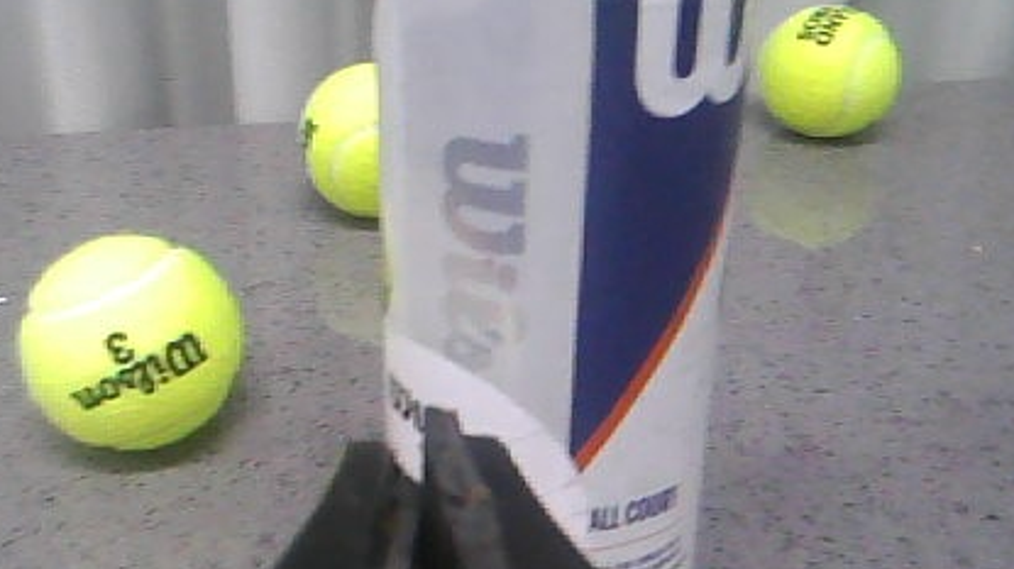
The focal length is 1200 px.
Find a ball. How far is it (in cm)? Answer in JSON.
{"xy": [133, 326], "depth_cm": 35.2}
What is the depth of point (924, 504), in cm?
36.2
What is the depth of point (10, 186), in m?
0.571
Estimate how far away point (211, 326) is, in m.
0.366
